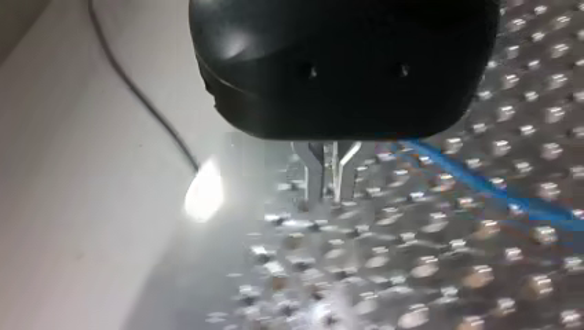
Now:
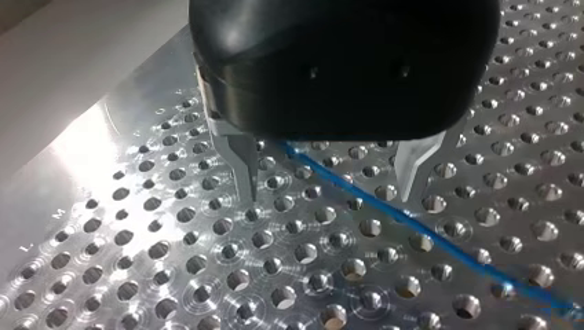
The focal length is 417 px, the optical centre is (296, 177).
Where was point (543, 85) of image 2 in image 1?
out of view
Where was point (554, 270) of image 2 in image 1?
out of view
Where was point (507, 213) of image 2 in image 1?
out of view
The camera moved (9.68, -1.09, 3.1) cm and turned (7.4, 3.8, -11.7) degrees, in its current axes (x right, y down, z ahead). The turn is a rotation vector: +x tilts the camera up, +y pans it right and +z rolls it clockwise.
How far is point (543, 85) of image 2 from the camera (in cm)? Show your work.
Same point in image 1: out of view, so can't triangulate
Depth by eye ≈ 21.1 cm
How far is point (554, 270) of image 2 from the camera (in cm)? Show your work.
Same point in image 1: out of view, so can't triangulate
Depth by eye ≈ 14.5 cm
